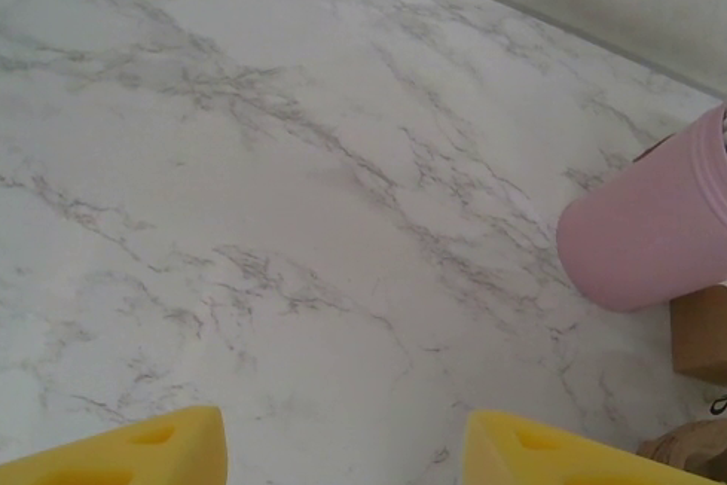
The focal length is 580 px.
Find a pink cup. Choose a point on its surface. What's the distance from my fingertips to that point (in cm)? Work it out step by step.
Where the fingertips would meet: at (347, 440), depth ≈ 9.5 cm
Pink cup: at (675, 226), depth ≈ 37.7 cm
Ahead = object depth − fingertip depth = 37.7 − 9.5 = 28.2 cm
Right of the fingertips ≈ 21.9 cm
Down from the fingertips ≈ -5.1 cm
Total distance = √(ahead² + right² + down²) = √(28.2² + 21.9² + (-5.1)²) = 36.1 cm
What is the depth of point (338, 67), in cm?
47.1
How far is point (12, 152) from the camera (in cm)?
36.8
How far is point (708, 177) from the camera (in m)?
0.348
